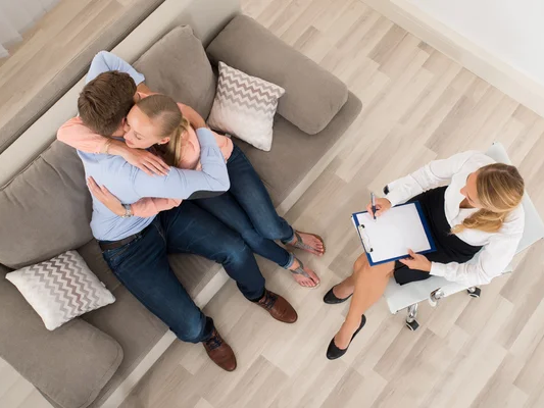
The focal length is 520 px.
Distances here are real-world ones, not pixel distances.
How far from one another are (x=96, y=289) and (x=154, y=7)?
122 centimetres

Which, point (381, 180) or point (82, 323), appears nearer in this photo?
point (82, 323)

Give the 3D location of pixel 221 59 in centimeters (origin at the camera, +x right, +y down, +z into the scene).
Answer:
(-23, -66, 235)

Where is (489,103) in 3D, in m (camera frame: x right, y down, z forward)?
(1.22, -0.56, 2.91)

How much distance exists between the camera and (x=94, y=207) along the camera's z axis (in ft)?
6.45

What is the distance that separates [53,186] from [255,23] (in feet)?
3.75

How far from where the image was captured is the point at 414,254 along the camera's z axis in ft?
6.46

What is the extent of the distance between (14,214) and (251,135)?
38.8 inches

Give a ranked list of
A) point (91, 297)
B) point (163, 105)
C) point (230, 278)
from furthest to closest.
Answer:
point (230, 278)
point (91, 297)
point (163, 105)

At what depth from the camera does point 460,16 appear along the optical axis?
2.83m

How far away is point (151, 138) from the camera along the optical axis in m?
1.62

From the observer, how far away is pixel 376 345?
8.14 feet

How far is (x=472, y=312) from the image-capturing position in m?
2.54

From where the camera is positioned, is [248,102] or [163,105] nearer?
[163,105]

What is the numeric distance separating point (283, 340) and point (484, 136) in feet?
5.10

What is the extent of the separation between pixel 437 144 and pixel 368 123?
38cm

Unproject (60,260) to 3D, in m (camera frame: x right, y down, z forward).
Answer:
(-0.83, 0.22, 2.02)

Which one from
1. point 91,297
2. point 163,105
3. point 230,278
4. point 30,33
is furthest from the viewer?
point 30,33

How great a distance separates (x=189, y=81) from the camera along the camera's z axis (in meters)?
2.14

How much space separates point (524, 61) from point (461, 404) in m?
1.78

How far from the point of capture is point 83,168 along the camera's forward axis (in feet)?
6.54

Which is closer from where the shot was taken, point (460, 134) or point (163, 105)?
point (163, 105)

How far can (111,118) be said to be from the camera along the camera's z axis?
5.23ft
